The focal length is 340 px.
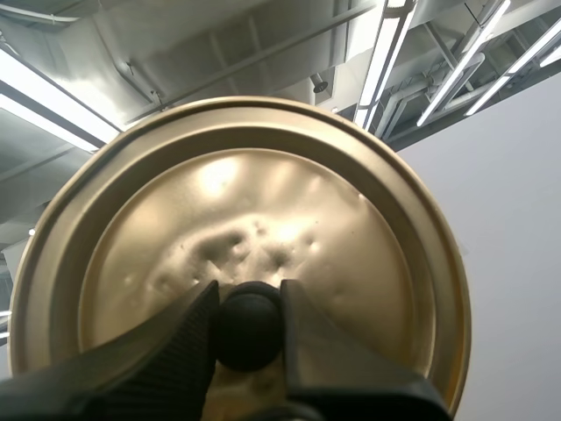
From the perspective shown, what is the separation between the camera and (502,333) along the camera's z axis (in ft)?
2.280

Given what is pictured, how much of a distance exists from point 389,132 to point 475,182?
3889mm

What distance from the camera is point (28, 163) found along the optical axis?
2.499 metres

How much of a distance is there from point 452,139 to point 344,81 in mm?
2499

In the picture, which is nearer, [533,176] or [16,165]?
[533,176]

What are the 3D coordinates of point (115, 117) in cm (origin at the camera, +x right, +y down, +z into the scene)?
(-106.0, -55.5, 212.5)

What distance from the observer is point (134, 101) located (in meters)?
2.075

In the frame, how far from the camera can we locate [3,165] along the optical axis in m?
2.455

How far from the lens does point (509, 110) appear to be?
838mm

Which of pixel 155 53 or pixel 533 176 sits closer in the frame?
pixel 533 176

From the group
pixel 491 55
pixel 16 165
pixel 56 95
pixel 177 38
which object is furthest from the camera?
pixel 491 55

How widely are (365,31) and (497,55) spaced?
2.542m

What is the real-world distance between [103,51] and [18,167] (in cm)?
136.1

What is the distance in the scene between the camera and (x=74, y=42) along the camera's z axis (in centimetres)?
169.7

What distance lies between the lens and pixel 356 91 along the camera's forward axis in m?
3.350

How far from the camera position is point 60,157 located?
8.324 feet

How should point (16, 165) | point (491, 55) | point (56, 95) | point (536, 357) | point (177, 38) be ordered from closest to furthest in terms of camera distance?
1. point (536, 357)
2. point (56, 95)
3. point (177, 38)
4. point (16, 165)
5. point (491, 55)

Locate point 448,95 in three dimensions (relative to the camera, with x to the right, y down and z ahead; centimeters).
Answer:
(177.1, -119.8, 367.8)

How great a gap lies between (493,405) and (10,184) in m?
3.216

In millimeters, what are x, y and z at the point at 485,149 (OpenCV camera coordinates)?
(490, -138, 830)

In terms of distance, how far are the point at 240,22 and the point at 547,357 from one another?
1.886m

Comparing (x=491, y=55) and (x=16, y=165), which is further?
(x=491, y=55)

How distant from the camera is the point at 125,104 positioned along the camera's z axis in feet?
6.803
